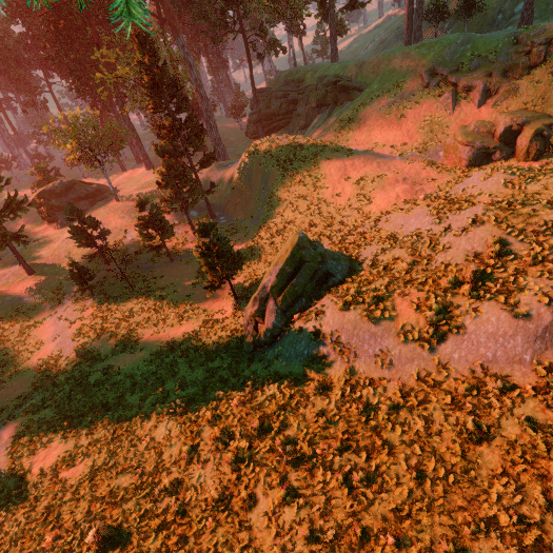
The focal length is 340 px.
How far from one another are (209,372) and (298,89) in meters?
44.3

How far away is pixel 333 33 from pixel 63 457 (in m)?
53.1

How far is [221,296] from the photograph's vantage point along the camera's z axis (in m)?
24.9

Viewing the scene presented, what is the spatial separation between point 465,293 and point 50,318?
3198cm

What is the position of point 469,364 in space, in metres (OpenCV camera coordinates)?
(5.93, 2.73, 9.83)

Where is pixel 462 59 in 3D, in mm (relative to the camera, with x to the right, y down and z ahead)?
(16866, -19467, 30395)

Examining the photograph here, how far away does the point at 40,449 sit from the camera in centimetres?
1581

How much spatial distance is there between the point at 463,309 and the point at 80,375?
69.8ft

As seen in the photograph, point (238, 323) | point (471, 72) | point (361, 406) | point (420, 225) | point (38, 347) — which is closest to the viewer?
point (361, 406)

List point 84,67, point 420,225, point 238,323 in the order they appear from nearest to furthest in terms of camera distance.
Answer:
point 420,225, point 238,323, point 84,67

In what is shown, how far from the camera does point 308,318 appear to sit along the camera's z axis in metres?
14.4

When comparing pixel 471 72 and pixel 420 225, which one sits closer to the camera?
pixel 420 225

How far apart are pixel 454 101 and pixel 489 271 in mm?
25049

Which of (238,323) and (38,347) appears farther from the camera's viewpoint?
(38,347)

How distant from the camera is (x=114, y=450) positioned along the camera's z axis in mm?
14349

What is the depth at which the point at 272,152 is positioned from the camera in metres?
32.8

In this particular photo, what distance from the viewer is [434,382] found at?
10023mm

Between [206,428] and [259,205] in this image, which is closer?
[206,428]

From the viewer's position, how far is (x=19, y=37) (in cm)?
6212

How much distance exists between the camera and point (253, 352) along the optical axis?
53.7ft

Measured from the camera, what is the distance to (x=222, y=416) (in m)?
12.8

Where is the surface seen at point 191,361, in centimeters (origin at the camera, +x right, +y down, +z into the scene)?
(-451, 460, 1814)

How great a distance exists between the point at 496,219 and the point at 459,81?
78.0 feet
